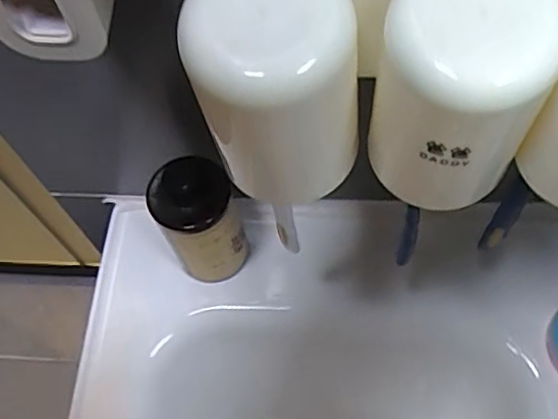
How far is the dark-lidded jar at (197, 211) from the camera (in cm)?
49.9
